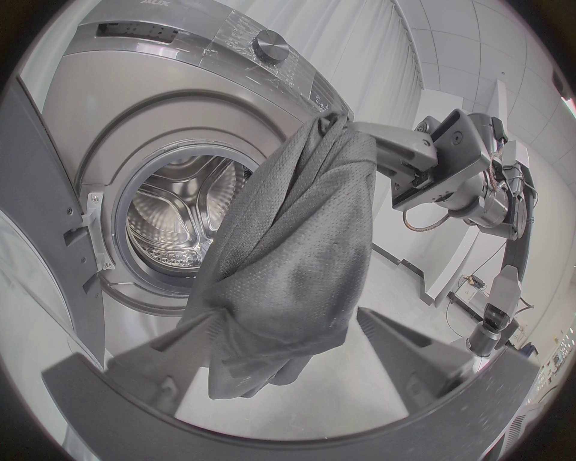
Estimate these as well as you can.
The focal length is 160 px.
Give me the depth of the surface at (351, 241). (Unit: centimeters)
Around 8.4 centimeters.
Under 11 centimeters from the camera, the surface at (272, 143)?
no
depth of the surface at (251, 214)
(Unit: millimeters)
It's about 99 millimeters away.
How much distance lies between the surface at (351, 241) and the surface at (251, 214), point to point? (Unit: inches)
It's about 2.5 inches.
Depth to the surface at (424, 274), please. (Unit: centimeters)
189.3 centimeters from the camera.
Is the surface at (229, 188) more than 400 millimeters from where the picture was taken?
yes
